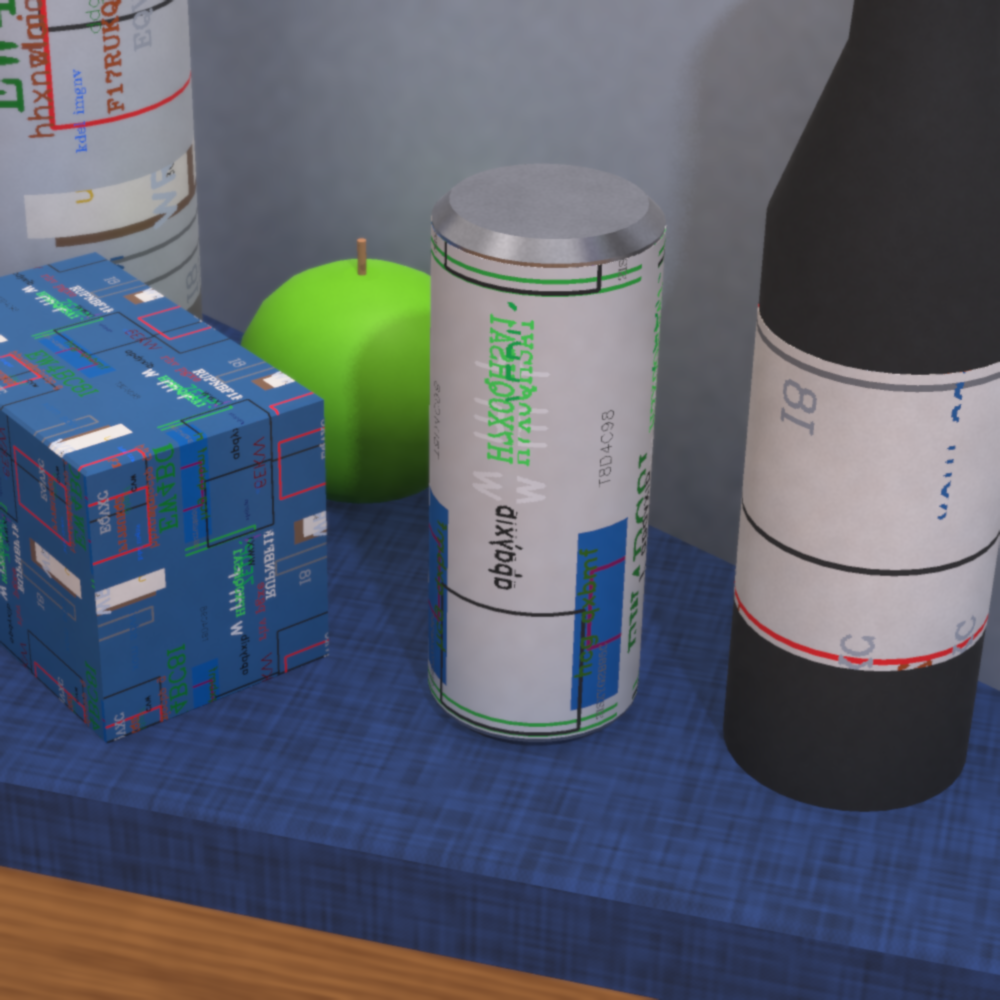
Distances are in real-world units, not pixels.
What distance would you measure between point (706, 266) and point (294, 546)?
134 millimetres

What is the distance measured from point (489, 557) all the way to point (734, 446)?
0.11m

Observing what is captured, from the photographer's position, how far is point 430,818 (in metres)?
0.53

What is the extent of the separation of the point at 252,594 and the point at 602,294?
12.7cm

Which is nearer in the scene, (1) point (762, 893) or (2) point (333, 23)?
(1) point (762, 893)

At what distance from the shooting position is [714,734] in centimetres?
56.3

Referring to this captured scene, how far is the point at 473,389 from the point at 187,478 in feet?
0.24

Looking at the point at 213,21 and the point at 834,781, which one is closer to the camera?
the point at 834,781

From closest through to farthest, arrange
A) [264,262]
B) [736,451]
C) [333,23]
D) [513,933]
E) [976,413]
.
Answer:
[976,413] < [513,933] < [736,451] < [333,23] < [264,262]

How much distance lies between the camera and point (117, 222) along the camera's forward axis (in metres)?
0.64

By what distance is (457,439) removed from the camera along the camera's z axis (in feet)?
1.71

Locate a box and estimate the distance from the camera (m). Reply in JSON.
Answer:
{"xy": [151, 501], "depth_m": 0.531}

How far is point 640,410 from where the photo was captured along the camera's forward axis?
0.52 metres

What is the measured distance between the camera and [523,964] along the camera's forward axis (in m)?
0.53

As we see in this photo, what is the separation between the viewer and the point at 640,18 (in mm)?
588

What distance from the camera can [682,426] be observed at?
2.064ft

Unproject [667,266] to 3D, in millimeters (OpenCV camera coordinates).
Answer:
(45, -63, 612)

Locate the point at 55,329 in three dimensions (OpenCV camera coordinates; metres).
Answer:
(-0.114, -0.044, 0.582)
